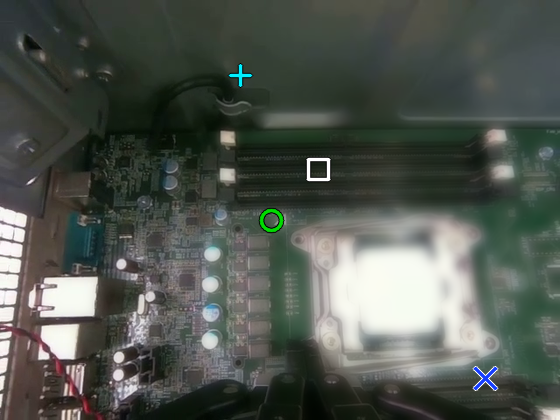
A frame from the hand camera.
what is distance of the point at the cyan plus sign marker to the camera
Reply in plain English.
About 15.7 cm.

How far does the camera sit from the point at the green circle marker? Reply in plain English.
Close to 18.5 cm.

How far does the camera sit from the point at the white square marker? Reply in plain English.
19.0 cm, roughly.

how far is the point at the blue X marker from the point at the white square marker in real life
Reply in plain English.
Straight line: 13.4 cm.

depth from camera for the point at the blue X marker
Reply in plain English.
Its depth is about 16.9 cm.

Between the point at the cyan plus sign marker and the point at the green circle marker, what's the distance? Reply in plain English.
Approximately 7.3 cm.

